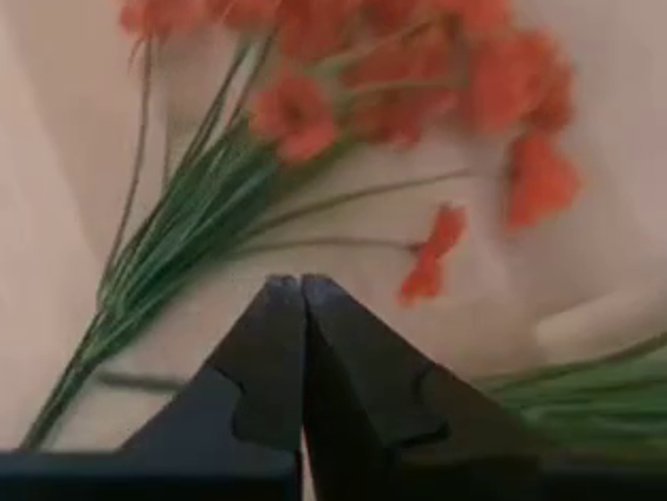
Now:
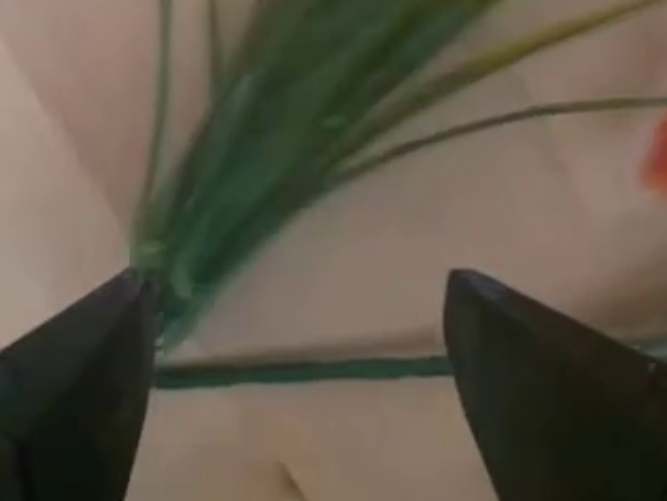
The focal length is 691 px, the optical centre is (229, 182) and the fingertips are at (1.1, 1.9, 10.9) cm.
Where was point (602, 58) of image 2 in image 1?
[377, 212]
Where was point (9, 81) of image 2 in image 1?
[57, 178]
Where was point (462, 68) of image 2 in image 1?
[299, 206]
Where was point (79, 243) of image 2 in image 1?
[79, 284]
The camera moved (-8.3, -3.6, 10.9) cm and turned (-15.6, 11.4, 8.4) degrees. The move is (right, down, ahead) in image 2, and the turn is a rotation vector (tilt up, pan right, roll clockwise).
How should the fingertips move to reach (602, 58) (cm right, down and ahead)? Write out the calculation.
Match in image 1: (377, 212)
Lens distortion: small
With the camera's turn undone = (377, 212) rotated by (15.6, -11.4, -8.4) degrees = (228, 10)
Parallax in x = 228 - 602 = -374 px
Pixels from centre = 228 - 229 = -1 px
Depth = (focal length · move right - pixels from centre · move ahead) / parallax = (691 · (-8.3) - (-1) · 10.9) / (-374) = (-5735.3 - (-10.9)) / (-374) = -5724.4 / (-374) = 15.3 cm
Right of the camera = (x - centre x) · depth / focal length = (602 - 229) · 15.3 / 691 = 8.3 cm
Down from the camera = (y - centre y) · depth / focal length = (58 - 182) · 15.3 / 691 = -2.7 cm
From the fingertips = (right, down, depth) - fingertips = (8.3, -2.7, 15.3) - (1.1, 1.9, 10.9) = (7.2, -4.6, 4.4) cm
If I closed now, would that point be between the fingertips? no
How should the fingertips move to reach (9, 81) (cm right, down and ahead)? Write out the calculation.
Match in image 1: (57, 178)
Lens distortion: small
With the camera's turn undone = (57, 178) rotated by (15.6, -11.4, -8.4) degrees = (-122, 17)
Parallax in x = -122 - 9 = -131 px
Pixels from centre = -122 - 229 = -351 px
Depth = (focal length · move right - pixels from centre · move ahead) / parallax = (691 · (-8.3) - (-351) · 10.9) / (-131) = (-5735.3 - (-3825.9)) / (-131) = -1909.4 / (-131) = 14.6 cm
Right of the camera = (x - centre x) · depth / focal length = (9 - 229) · 14.6 / 691 = -4.6 cm
Down from the camera = (y - centre y) · depth / focal length = (81 - 182) · 14.6 / 691 = -2.1 cm
From the fingertips = (right, down, depth) - fingertips = (-4.6, -2.1, 14.6) - (1.1, 1.9, 10.9) = (-5.7, -4.0, 3.7) cm
If I closed now, would that point be between the fingertips? no
